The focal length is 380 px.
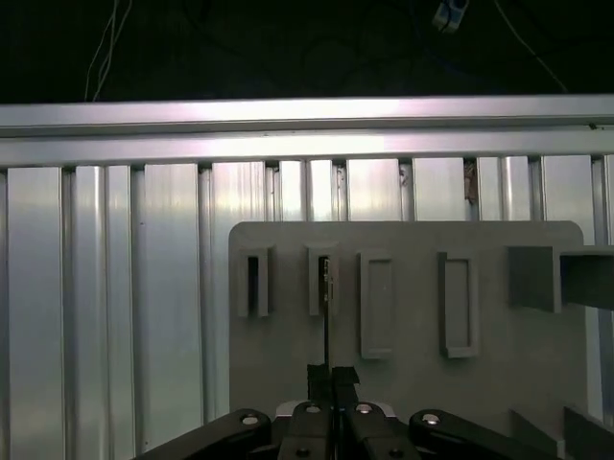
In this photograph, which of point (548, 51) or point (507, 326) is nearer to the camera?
point (507, 326)

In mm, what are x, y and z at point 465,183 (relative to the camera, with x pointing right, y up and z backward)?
(98, 32, -232)

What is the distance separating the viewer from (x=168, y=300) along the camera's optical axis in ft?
0.727

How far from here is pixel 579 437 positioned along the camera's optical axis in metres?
0.205

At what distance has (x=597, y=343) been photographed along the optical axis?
0.227 meters

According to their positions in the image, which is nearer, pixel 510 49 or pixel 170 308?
pixel 170 308

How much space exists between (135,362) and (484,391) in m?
0.202

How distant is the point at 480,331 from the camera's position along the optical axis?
0.217m

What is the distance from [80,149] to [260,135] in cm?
10.7

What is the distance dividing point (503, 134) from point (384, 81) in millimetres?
928

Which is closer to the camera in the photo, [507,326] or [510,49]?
[507,326]

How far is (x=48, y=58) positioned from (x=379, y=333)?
1.268 m

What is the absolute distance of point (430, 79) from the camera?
1079mm

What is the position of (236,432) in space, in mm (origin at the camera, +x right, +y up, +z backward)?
(-17, -50, -96)

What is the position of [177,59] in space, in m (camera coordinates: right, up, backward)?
(-0.361, 0.495, -1.062)

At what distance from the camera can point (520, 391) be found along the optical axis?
0.711 feet

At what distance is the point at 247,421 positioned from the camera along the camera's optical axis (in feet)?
0.342

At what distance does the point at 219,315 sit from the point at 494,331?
6.28 inches

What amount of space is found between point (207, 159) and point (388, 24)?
1060 mm

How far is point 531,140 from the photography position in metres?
0.231

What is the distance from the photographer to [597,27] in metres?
1.104
